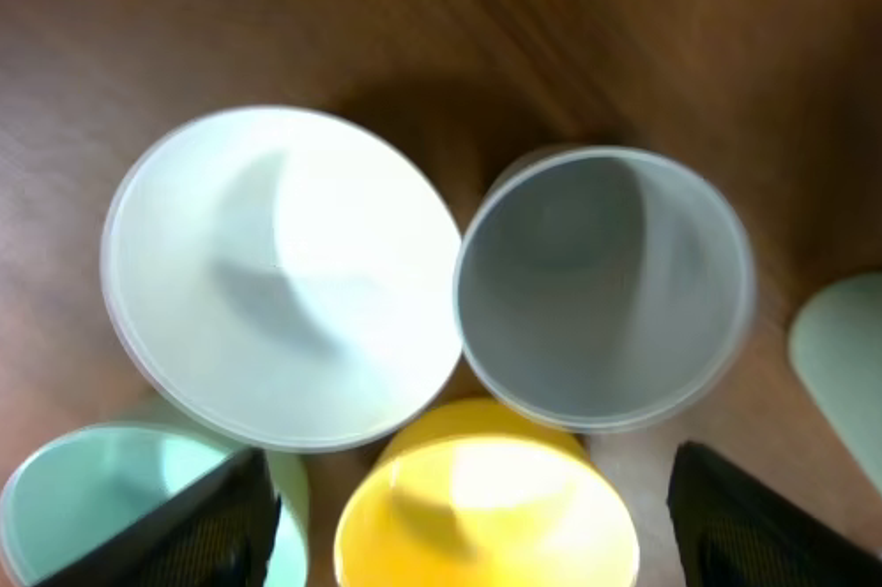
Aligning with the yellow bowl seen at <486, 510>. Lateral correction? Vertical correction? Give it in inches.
right: 0.2 / down: 5.9
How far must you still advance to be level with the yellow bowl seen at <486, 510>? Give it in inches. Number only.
4.9
